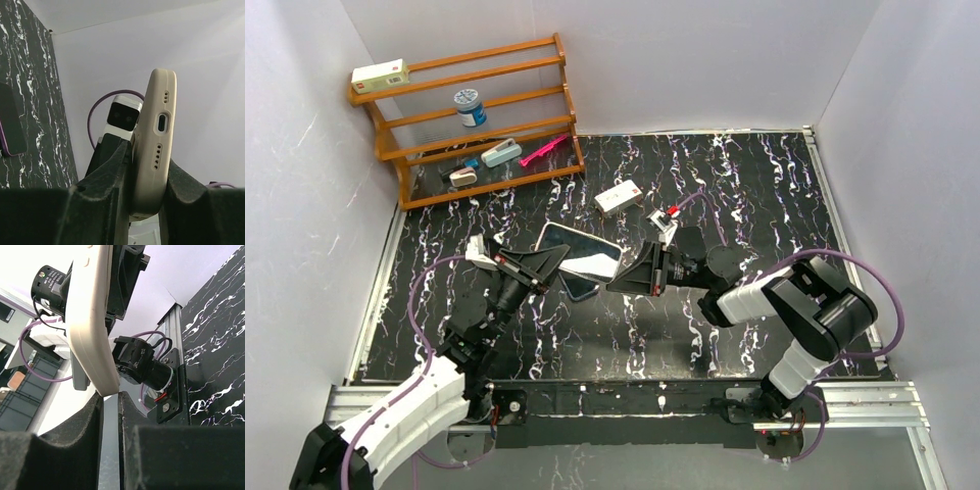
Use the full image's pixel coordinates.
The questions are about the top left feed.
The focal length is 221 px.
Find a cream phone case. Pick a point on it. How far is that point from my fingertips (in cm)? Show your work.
Where the fingertips would meet: at (144, 151), depth ~ 14.9 cm
Cream phone case: at (155, 128), depth ~ 10.3 cm
Forward = object depth - fingertip depth = 10.3 - 14.9 = -4.6 cm
Right of the fingertips ~ 0.6 cm
Down from the fingertips ~ -1.6 cm
Straight-line distance = sqrt(forward**2 + right**2 + down**2) = sqrt((-4.6)**2 + 0.6**2 + (-1.6)**2) = 4.9 cm
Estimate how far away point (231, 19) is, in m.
0.86
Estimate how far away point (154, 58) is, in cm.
86.2
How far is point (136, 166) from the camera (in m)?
0.10
